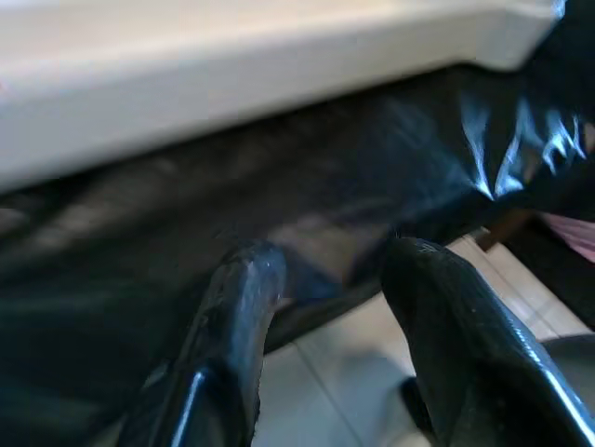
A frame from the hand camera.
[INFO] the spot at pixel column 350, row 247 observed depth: 154 mm
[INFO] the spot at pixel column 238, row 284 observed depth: 73 mm
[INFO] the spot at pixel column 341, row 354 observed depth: 857 mm
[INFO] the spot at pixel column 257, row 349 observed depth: 71 mm
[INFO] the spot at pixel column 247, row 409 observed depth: 65 mm
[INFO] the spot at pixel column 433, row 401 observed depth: 76 mm
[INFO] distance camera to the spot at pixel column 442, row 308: 71 mm
